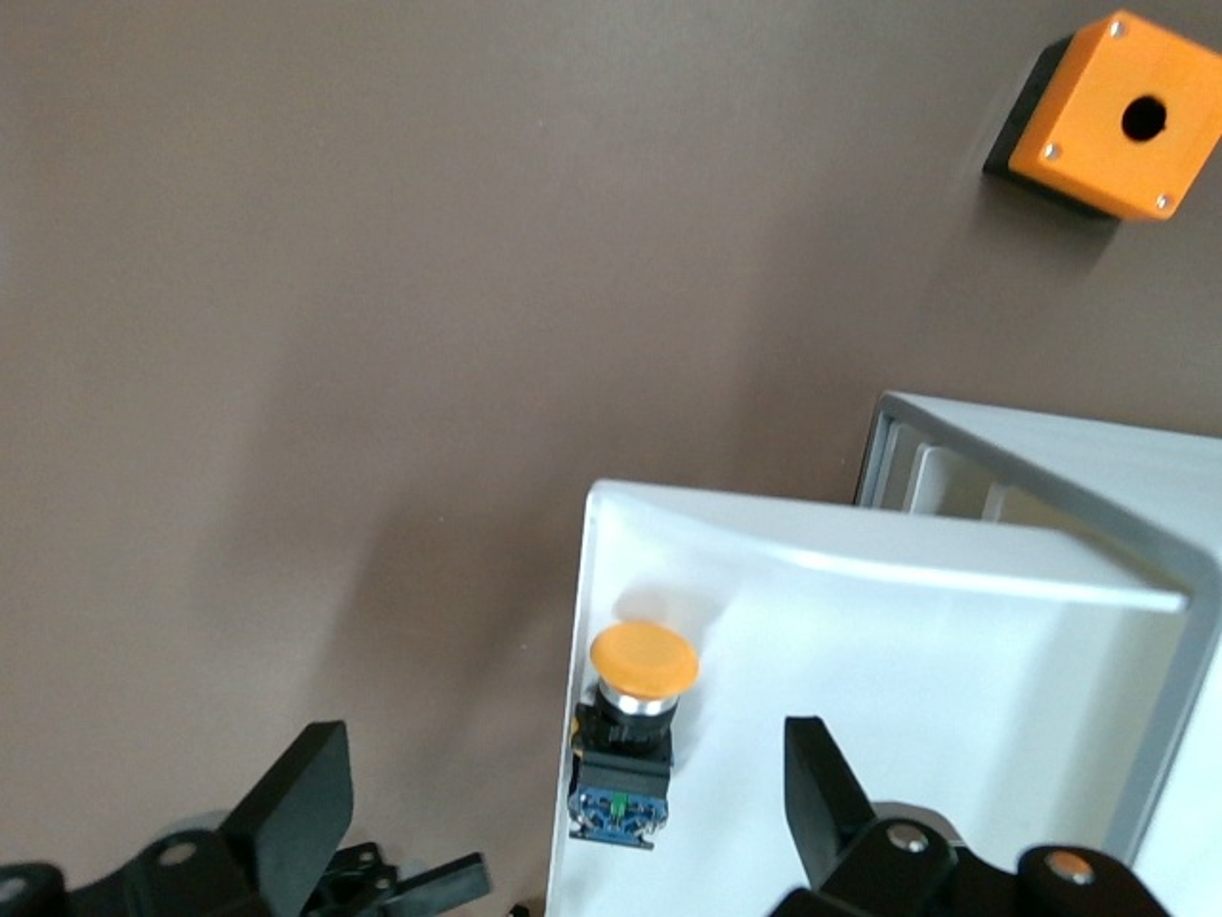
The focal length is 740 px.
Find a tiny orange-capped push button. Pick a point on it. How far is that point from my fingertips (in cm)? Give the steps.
Where the fingertips would meet: at (566, 730), depth ≈ 16.4 cm
Tiny orange-capped push button: at (638, 658), depth ≈ 25.9 cm
Ahead = object depth - fingertip depth = 25.9 - 16.4 = 9.5 cm
Right of the fingertips ≈ 1.9 cm
Down from the fingertips ≈ 0.9 cm
Distance = √(ahead² + right² + down²) = √(9.5² + 1.9² + 0.9²) = 9.7 cm
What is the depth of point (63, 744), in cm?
56.4
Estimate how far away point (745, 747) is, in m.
0.285
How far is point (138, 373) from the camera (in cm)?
47.4
